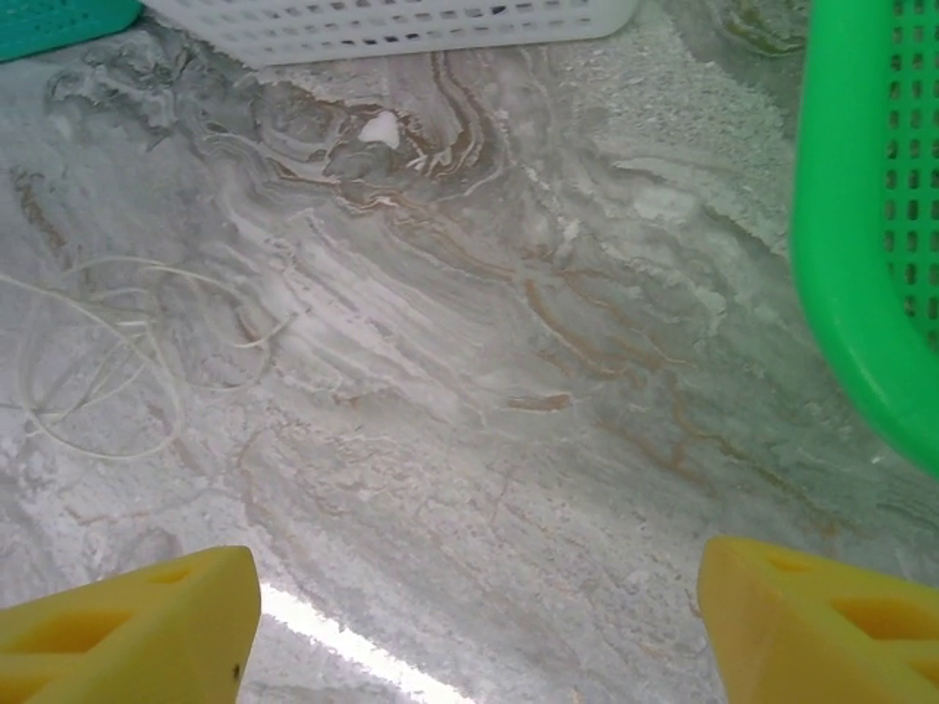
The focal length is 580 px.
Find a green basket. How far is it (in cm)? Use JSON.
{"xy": [866, 219], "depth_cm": 11.3}
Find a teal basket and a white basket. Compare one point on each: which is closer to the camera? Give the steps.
Teal basket: at (34, 25), depth ≈ 31.3 cm
White basket: at (266, 33), depth ≈ 24.9 cm
Comparison: 24.9 < 31.3
Closer: white basket
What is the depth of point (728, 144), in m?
0.223
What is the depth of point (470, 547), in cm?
21.3
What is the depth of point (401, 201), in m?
0.255
